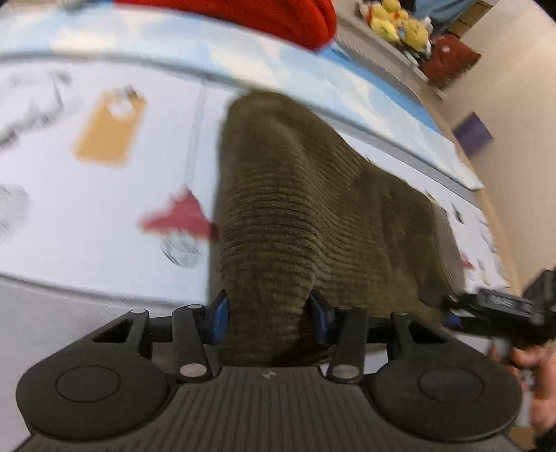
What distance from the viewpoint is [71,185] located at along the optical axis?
188mm

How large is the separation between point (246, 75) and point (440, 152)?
2.453ft

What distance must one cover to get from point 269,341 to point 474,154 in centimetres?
160.9

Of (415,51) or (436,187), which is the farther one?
(415,51)

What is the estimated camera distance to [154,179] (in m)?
0.24

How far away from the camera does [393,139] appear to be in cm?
55.7

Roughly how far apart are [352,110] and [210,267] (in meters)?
0.48

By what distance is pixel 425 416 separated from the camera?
1.62 inches

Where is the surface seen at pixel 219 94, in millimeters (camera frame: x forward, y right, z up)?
(345, -81, 209)

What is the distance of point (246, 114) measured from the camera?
0.20 meters

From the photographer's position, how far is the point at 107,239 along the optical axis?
190mm

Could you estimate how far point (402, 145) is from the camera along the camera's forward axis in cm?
57.3

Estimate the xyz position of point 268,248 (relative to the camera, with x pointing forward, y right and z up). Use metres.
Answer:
(0.144, -0.002, -0.008)

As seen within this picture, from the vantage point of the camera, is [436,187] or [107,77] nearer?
[107,77]

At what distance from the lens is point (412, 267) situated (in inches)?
10.02

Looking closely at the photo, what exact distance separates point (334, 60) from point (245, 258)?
2.548 feet

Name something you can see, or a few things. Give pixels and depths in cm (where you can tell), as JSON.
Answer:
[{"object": "red lamp", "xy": [181, 218], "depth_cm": 23.5}, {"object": "pale blue cloud-patterned cover", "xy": [243, 56], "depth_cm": 42.5}, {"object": "white printed sheet", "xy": [87, 181], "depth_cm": 19.9}, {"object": "olive corduroy pants", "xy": [306, 208]}]

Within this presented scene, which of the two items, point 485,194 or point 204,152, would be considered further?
point 485,194
